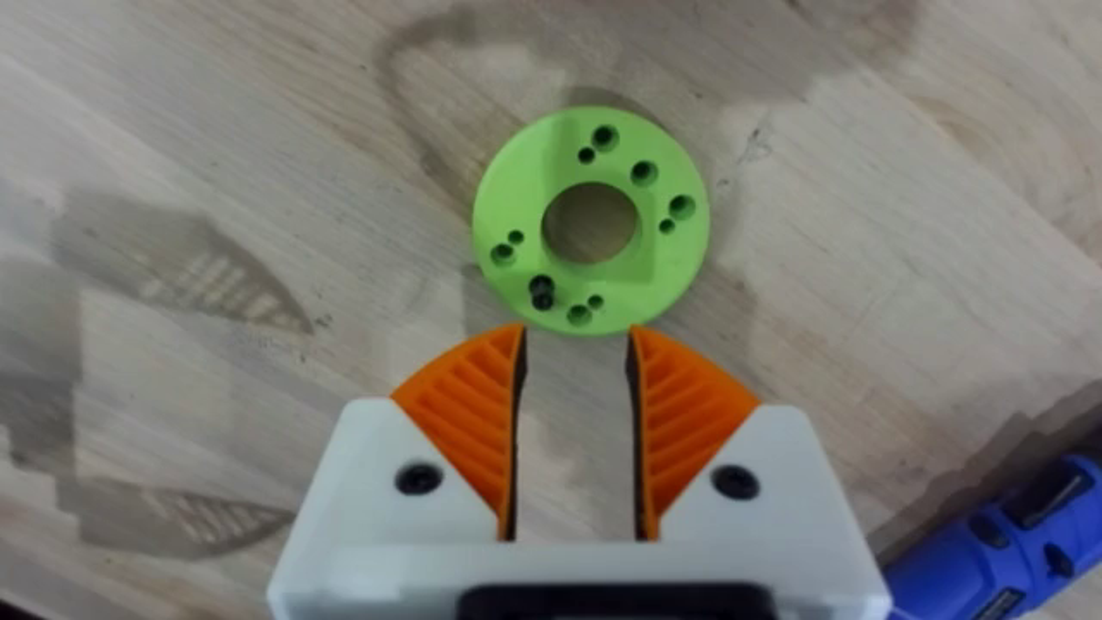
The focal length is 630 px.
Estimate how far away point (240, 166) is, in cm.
24.1
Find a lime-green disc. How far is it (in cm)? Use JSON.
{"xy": [588, 145], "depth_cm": 21.9}
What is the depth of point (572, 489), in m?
0.300
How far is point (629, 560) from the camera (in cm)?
10.9
